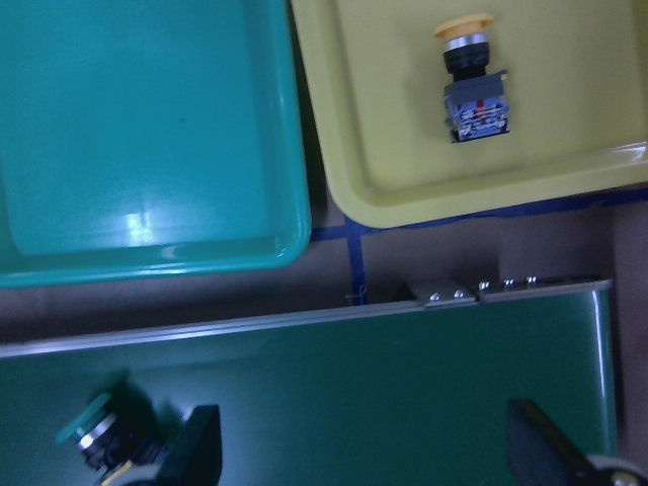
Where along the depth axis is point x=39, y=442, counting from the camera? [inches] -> 12.1 inches
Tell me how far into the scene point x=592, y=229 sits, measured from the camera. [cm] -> 33.8 centimeters
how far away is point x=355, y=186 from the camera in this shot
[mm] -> 319 millimeters
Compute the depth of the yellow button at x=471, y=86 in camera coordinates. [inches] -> 11.7 inches
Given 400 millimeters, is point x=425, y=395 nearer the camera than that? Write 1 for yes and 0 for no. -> 1
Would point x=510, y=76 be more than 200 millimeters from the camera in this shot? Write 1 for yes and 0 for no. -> 1
